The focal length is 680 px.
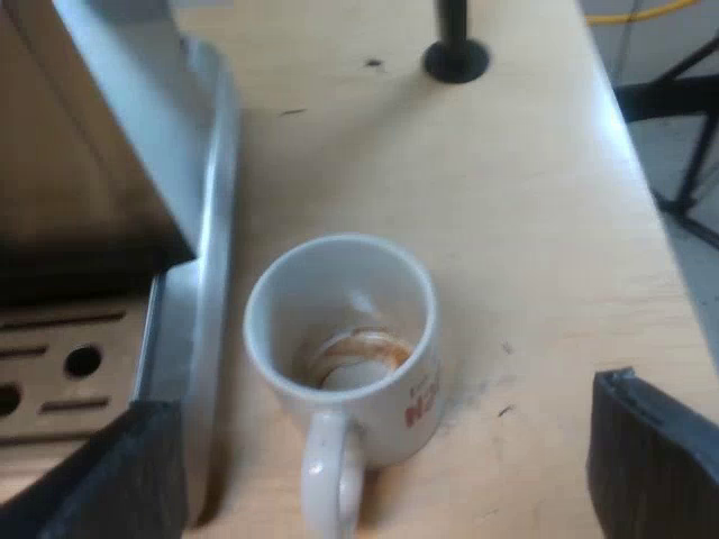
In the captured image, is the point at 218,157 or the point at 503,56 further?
the point at 503,56

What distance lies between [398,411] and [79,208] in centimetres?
18.0

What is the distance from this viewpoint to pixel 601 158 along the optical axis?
44.6cm

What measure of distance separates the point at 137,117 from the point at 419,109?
0.775 feet

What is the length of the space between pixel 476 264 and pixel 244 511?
190mm

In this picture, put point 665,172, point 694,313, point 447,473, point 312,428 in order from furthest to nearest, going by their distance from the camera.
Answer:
point 665,172 → point 694,313 → point 447,473 → point 312,428

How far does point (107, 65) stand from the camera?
0.28m

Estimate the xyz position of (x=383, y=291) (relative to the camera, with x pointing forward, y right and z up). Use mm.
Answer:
(333, 7, -5)

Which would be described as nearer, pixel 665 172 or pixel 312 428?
pixel 312 428

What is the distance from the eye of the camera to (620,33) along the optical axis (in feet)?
4.19

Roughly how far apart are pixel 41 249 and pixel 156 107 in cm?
10.0

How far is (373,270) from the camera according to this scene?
323 mm

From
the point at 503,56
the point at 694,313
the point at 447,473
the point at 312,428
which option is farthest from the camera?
the point at 503,56

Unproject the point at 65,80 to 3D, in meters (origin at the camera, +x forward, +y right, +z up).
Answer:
(0.265, -0.116, 0.077)

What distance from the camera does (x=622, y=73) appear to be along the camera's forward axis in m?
1.35

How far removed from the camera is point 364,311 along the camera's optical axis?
354 millimetres

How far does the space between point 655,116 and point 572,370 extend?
1.29 meters

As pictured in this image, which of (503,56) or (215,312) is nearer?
(215,312)

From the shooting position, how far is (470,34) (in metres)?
0.53

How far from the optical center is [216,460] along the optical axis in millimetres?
361

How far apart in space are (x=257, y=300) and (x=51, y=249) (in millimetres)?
131

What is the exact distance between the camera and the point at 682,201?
52.00 inches

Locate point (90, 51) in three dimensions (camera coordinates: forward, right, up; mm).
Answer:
(264, -106, 88)
